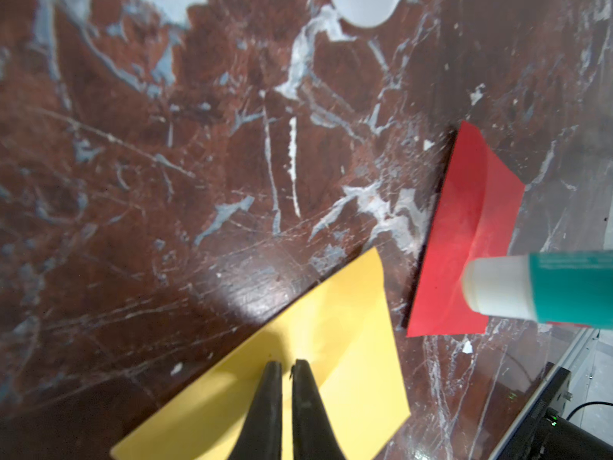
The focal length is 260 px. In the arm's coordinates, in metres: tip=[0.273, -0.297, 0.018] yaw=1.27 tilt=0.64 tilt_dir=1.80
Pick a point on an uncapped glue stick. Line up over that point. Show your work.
Uncapped glue stick: at (561, 291)
Where the gripper would land: (278, 363)
Offset right in the picture ≈ 0.068 m
Offset up in the picture ≈ 0.033 m
Picture right, in the arm's axes = (cos(yaw), sin(yaw)) = (cos(1.27), sin(1.27)) = (0.296, 0.955)
Picture up, in the arm's axes = (-sin(yaw), cos(yaw)) = (-0.955, 0.296)
Move = offset right · picture right + offset up · picture up = 0.068 · (0.296, 0.955) + 0.033 · (-0.955, 0.296) = (-0.011, 0.075) m
Target = tip + move = (0.273, -0.297) + (-0.011, 0.075) = (0.262, -0.222) m
Distance to move = √((-0.011)² + 0.075²) = 0.076 m
Lined up before moving (within 0.02 m)? 0.076 ≥ 0.02, so no
